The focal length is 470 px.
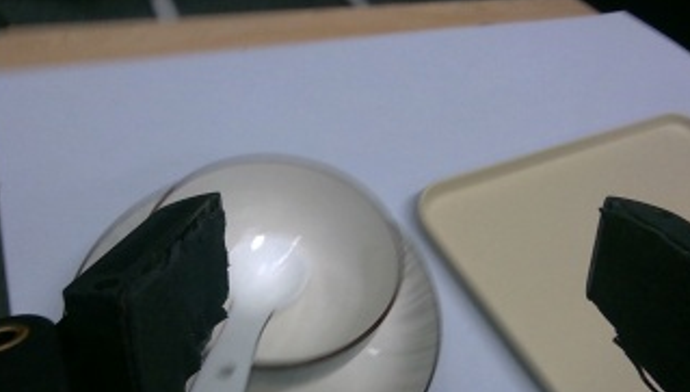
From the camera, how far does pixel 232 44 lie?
455 millimetres

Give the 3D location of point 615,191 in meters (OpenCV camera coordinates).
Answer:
(0.230, -0.004, 0.387)

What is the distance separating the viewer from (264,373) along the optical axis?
198 mm

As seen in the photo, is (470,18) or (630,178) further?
(470,18)

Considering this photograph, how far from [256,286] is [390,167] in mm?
150

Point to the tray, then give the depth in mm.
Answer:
(556, 239), 334 mm

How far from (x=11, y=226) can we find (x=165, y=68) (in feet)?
0.582

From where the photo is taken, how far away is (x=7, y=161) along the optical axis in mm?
297

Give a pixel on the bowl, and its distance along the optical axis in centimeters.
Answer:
[340,260], 25.3 centimeters

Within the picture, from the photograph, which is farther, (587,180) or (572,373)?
(587,180)

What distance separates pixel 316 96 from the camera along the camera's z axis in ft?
1.320

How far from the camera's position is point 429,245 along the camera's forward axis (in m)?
0.313

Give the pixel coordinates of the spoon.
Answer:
(243, 325)

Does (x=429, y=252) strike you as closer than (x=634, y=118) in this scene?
Yes

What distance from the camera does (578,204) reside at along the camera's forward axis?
0.366 meters

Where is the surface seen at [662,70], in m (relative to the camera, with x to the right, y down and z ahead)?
(0.407, -0.161, 0.581)

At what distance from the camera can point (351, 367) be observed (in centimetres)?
22.5

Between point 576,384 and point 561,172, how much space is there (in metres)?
0.191

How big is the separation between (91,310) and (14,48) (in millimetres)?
435

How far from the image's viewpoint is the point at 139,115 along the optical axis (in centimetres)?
34.6
